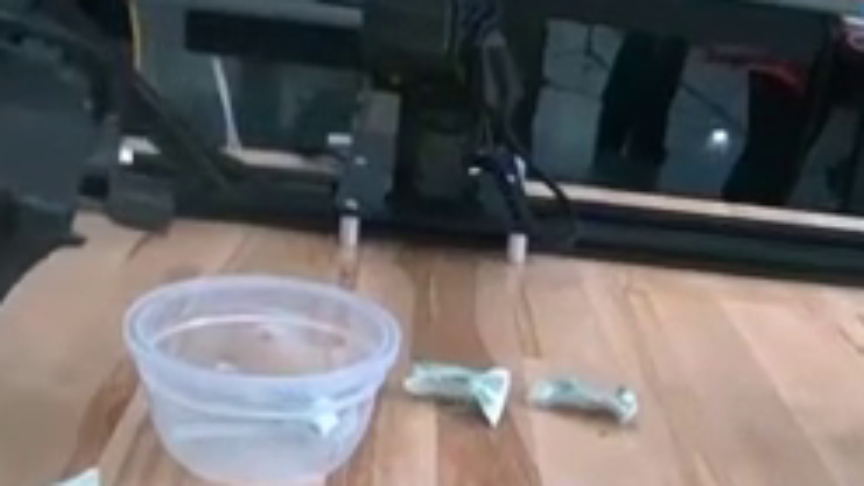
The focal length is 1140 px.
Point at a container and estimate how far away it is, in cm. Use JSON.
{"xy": [243, 323], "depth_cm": 49.6}
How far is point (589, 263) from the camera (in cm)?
73.3
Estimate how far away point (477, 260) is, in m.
0.711
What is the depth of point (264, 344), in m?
0.503
